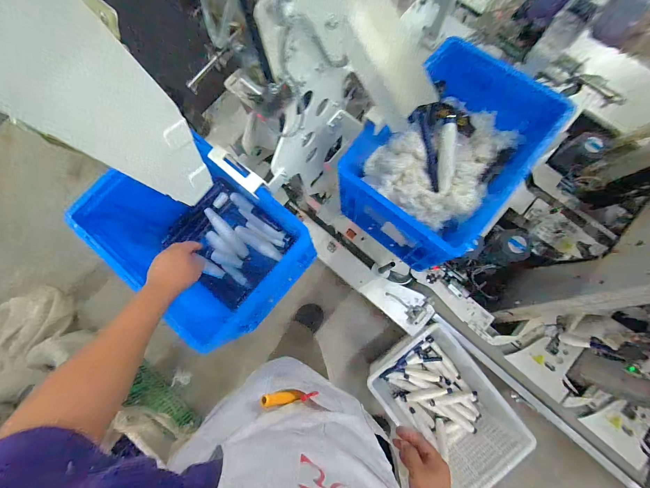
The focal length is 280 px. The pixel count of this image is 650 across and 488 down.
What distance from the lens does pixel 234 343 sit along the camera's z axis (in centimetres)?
137.5

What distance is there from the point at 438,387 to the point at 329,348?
485 mm

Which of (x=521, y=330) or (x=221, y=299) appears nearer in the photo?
(x=221, y=299)

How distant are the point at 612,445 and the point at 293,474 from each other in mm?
1406

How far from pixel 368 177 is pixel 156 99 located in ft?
1.49

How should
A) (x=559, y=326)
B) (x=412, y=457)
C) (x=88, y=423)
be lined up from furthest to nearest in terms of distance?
(x=559, y=326) > (x=412, y=457) > (x=88, y=423)

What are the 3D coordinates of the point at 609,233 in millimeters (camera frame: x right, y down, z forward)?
(1119, -43, 1087)

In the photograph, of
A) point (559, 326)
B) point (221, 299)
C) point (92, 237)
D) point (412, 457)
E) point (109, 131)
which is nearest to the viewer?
point (109, 131)

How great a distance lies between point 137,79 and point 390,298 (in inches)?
39.73

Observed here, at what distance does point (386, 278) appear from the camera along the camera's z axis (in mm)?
1107

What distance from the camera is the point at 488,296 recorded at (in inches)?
45.30

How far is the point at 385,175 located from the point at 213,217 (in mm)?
486

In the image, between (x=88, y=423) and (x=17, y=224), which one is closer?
(x=88, y=423)

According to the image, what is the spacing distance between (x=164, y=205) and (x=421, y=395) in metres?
1.19

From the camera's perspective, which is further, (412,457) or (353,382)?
(353,382)

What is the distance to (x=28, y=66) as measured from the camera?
0.19m

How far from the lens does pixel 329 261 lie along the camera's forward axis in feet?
3.75

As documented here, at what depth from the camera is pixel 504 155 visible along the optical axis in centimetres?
64.1

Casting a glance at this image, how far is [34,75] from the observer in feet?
0.64

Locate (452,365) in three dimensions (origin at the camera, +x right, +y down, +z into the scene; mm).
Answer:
(546, 520, 1185)

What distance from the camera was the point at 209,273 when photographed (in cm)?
72.2

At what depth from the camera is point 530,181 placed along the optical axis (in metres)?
1.08

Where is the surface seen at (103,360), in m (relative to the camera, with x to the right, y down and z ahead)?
(-0.266, 0.139, 0.331)
